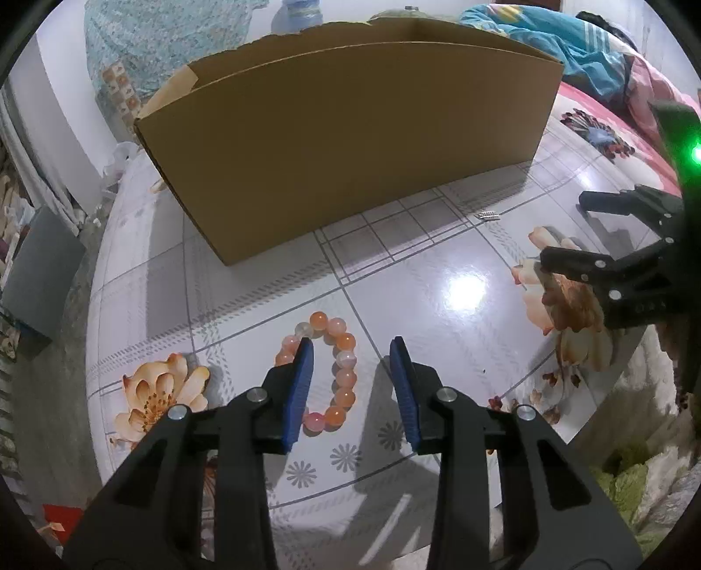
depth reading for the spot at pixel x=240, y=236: 0.151 metres
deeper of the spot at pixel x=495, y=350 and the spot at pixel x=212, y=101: The spot at pixel x=495, y=350
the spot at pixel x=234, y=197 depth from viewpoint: 0.128 metres
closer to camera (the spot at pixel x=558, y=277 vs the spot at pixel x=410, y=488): The spot at pixel x=410, y=488
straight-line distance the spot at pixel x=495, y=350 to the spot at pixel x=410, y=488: 0.083 metres
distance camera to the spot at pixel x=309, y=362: 0.109 metres
